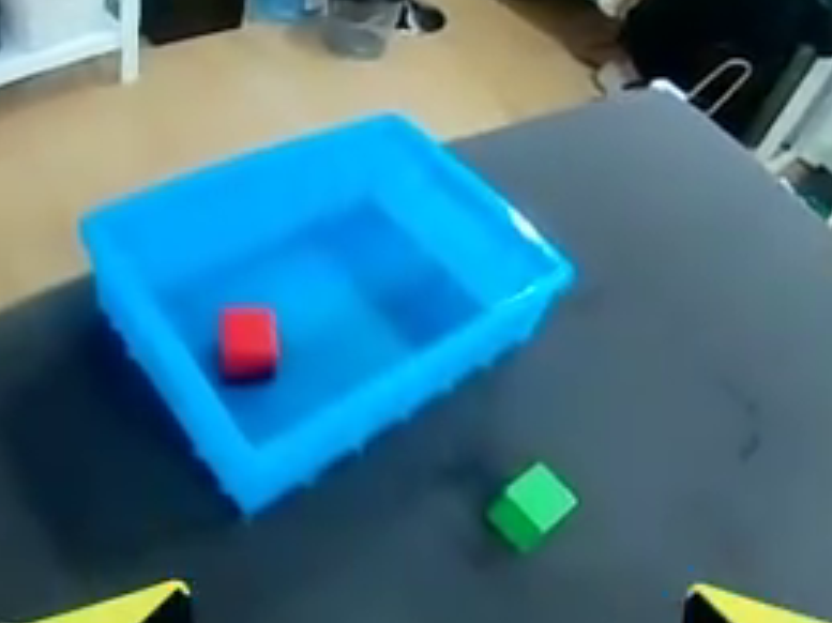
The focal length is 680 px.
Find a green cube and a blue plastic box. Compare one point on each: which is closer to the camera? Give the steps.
Green cube: pixel (538, 502), depth ≈ 33.5 cm
Blue plastic box: pixel (399, 271), depth ≈ 44.2 cm
Compare the depths: 33.5 < 44.2
Closer: green cube
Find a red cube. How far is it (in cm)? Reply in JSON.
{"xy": [245, 325], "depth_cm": 34.3}
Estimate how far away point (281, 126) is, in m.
1.671
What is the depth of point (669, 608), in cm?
34.6
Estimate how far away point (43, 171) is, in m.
1.350
